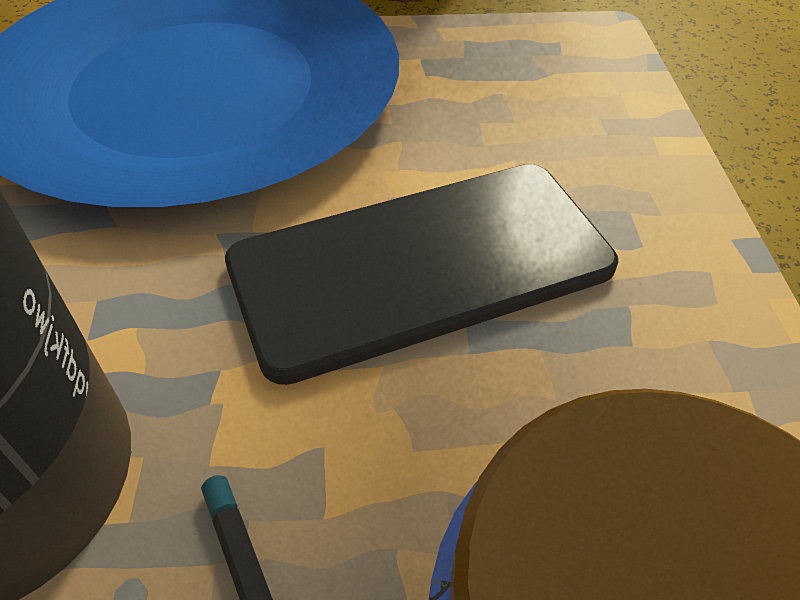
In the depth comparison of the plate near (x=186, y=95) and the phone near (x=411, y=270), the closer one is the phone.
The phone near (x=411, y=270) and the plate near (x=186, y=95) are 0.16 metres apart.
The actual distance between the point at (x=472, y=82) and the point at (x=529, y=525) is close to 0.29 metres.
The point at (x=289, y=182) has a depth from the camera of 0.30 metres.
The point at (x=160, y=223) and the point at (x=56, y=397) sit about 0.13 metres from each other.
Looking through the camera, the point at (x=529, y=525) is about 0.11 metres away.
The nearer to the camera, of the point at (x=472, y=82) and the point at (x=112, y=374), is the point at (x=112, y=374).
